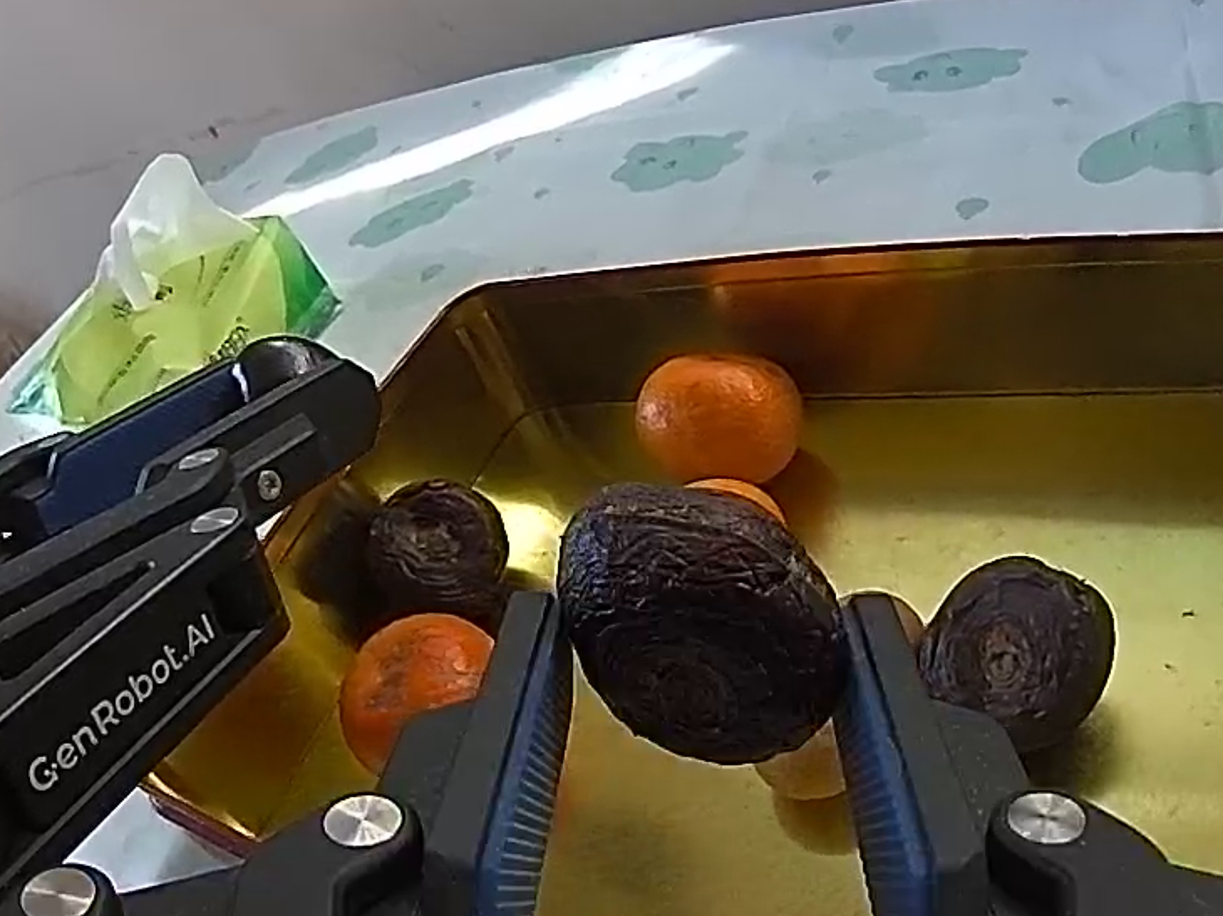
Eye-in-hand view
Operator: Would a depth camera at this viewpoint give the rough brown round fruit @ column 436, row 541 a greater depth reading than the dark wrinkled fruit @ column 706, row 632?
Robot: yes
Operator: If the camera's view of one object were obstructed by the other after lining them up, which would be getting obstructed, the dark wrinkled fruit @ column 706, row 632 or the rough brown round fruit @ column 436, row 541?
Robot: the rough brown round fruit
Operator: If this image had been mistakenly mirrored left-to-right, on which side of the rough brown round fruit @ column 436, row 541 would the dark wrinkled fruit @ column 706, row 632 appear, right or left?
Robot: left
Operator: Horizontally speaking, is the rough brown round fruit @ column 436, row 541 between the dark wrinkled fruit @ column 706, row 632 and the left edge of the image?
Robot: yes
